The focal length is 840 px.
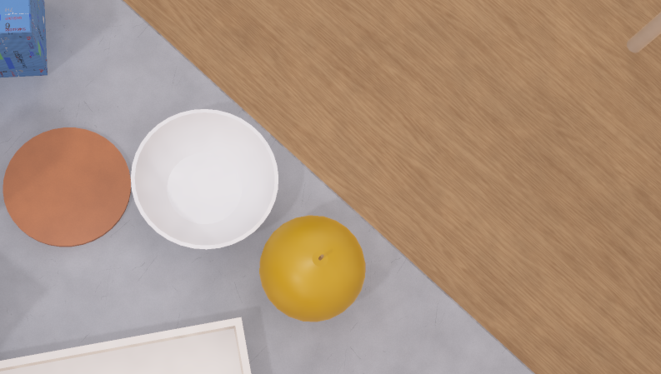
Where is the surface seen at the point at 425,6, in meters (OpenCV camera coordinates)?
(0.167, -0.317, 1.482)

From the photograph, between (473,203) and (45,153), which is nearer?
(45,153)

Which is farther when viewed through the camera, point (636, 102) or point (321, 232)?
point (636, 102)

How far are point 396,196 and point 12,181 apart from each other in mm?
792

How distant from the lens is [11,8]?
2.061 feet

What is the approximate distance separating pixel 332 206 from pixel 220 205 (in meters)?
0.094

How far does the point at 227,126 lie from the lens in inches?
27.19

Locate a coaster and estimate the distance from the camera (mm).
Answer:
(67, 187), 676 mm

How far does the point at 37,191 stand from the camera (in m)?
0.671

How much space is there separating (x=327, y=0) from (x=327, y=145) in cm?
26.4

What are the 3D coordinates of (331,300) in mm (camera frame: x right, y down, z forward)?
(1, 84, 625)

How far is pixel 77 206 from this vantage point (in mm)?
673

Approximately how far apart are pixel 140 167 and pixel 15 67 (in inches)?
5.23

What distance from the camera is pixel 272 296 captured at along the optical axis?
63.6cm

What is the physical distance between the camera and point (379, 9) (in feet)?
4.808

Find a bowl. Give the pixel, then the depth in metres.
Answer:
(204, 179), 0.697 metres

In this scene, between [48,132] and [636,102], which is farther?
[636,102]

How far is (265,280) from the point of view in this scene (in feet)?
2.087

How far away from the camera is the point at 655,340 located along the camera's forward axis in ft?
4.531
